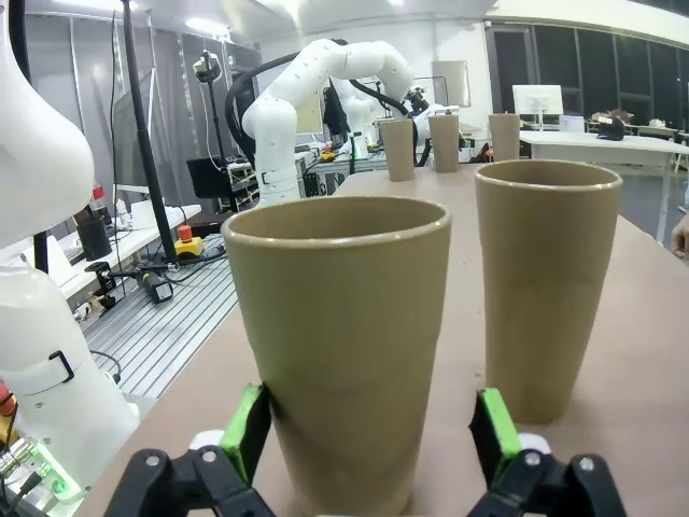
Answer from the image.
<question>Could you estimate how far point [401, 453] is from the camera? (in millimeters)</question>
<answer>144 mm</answer>
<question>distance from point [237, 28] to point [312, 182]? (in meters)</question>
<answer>3.64 m</answer>
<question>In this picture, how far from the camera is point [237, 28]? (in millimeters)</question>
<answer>4475 mm</answer>
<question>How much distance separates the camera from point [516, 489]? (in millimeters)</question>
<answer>77 mm</answer>
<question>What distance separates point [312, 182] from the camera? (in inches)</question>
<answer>100 in</answer>
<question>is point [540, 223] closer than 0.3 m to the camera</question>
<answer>Yep</answer>
